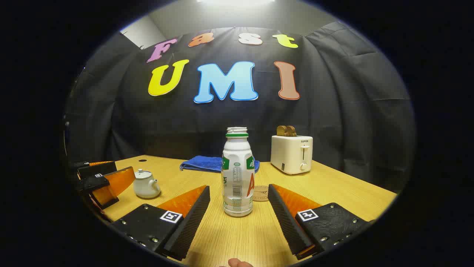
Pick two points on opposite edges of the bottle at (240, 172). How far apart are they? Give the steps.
True size: about 5.5 cm
Endpoints: (221, 172), (255, 172)
Size in pixels = 255 - 221 = 34 px
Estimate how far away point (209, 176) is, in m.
0.412
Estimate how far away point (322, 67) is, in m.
0.535
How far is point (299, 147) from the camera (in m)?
0.380
